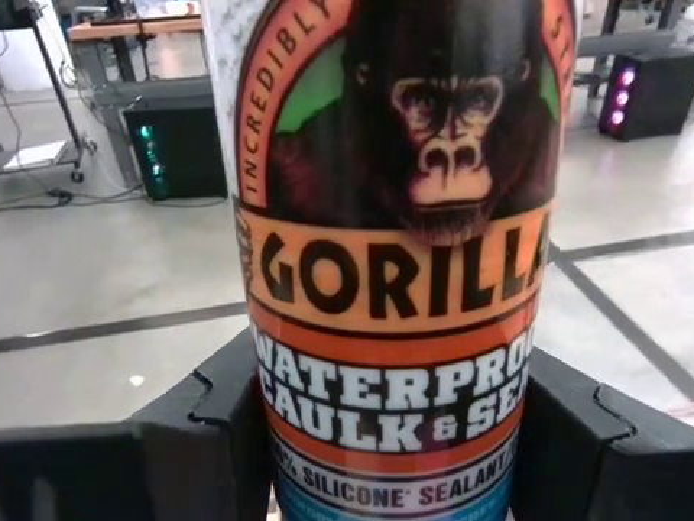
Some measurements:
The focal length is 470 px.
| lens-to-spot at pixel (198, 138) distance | 2.3m. |
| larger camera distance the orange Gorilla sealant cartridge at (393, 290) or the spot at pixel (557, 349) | The spot at pixel (557, 349). |
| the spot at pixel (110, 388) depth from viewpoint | 1.4m. |
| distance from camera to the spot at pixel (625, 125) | 2.8m. |
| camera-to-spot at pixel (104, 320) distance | 1.6m. |
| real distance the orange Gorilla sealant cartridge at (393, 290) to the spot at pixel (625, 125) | 3.4m. |
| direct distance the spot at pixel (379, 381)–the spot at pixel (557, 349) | 1.6m. |
